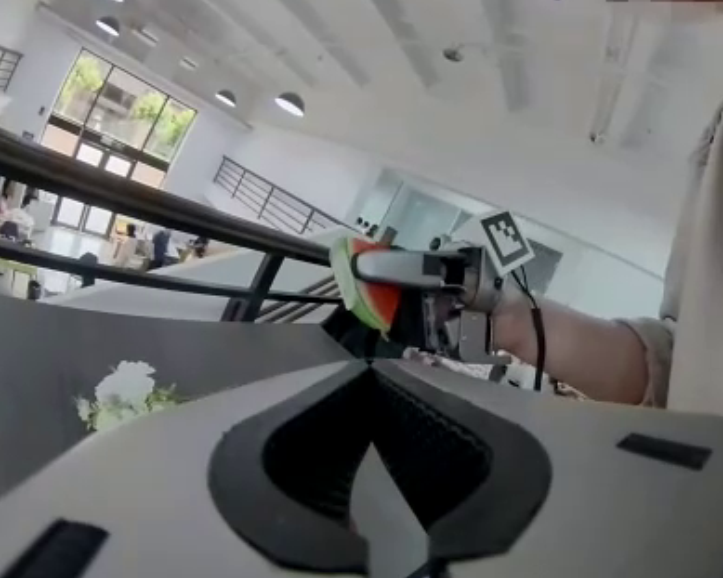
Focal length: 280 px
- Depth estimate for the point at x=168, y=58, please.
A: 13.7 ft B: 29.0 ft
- A
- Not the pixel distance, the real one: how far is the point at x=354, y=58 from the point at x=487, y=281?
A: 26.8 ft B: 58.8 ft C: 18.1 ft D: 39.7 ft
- C
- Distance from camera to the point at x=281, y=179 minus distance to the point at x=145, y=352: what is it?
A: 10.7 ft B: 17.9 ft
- B
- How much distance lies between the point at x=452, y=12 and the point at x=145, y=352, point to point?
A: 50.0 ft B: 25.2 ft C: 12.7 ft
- C
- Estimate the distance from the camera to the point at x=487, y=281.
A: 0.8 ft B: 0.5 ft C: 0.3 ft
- A
